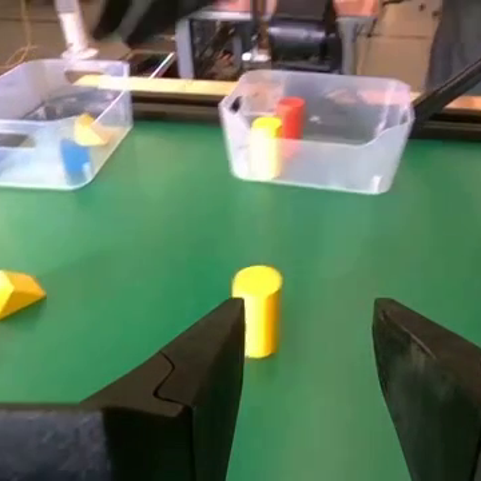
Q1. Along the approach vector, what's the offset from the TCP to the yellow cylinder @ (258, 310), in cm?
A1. Along the tool axis, the yellow cylinder @ (258, 310) sits beyond the tool tip by 14.3 centimetres.

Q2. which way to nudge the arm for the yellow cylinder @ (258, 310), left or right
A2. With respect to the fingers, the yellow cylinder @ (258, 310) is located on the left.

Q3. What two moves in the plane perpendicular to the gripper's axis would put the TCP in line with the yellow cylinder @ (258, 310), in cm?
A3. To line the gripper up with the yellow cylinder @ (258, 310) in its own frame, it should move 2.0 centimetres to the left and 7.5 centimetres down.

